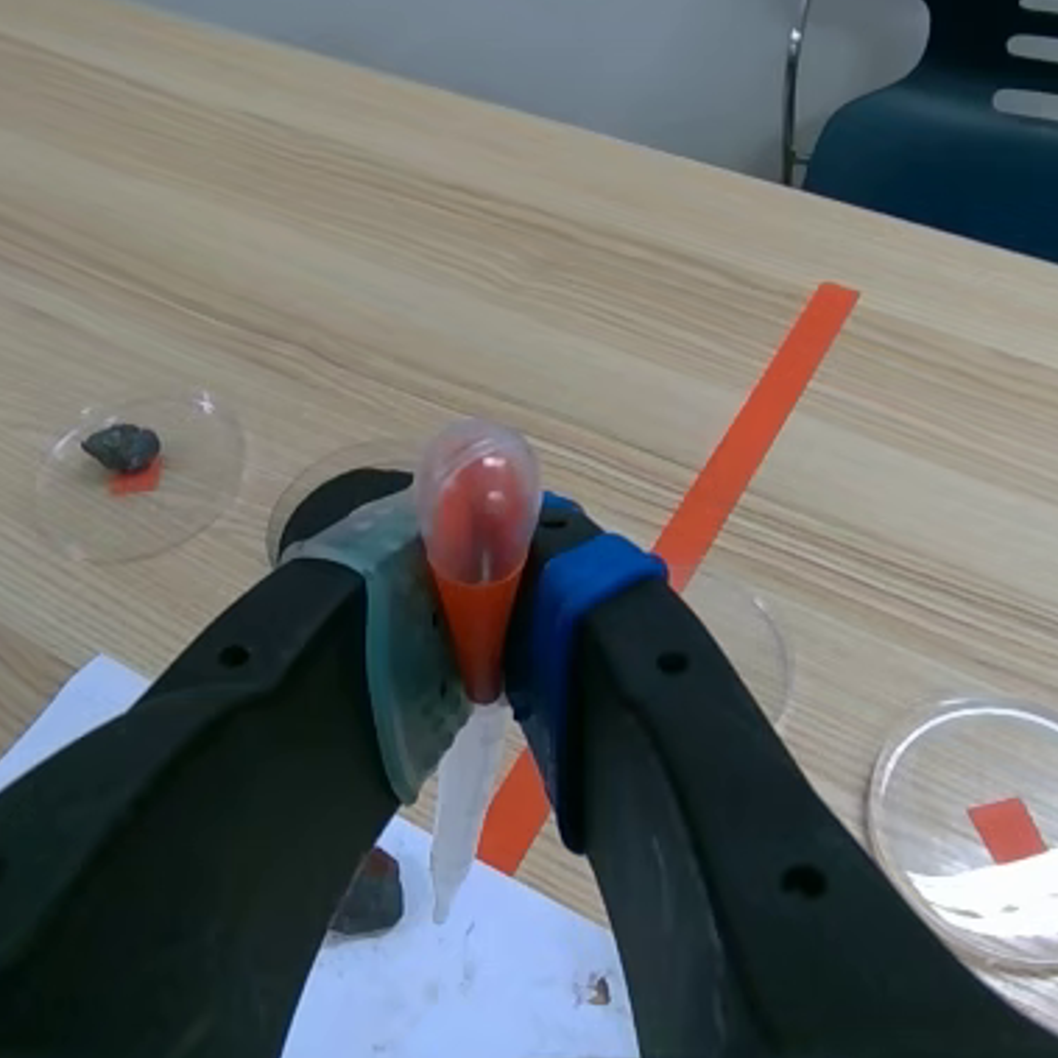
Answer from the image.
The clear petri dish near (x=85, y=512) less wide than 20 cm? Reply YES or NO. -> YES
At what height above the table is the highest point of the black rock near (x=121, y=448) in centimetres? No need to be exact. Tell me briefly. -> Its top is 2 cm up.
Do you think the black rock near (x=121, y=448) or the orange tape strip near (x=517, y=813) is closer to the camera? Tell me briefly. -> It looks like the orange tape strip is nearer.
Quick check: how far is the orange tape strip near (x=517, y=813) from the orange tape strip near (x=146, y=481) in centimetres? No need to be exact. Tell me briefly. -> 22 cm or so.
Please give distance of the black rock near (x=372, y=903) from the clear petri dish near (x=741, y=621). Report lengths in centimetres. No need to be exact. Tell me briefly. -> The distance is about 17 cm.
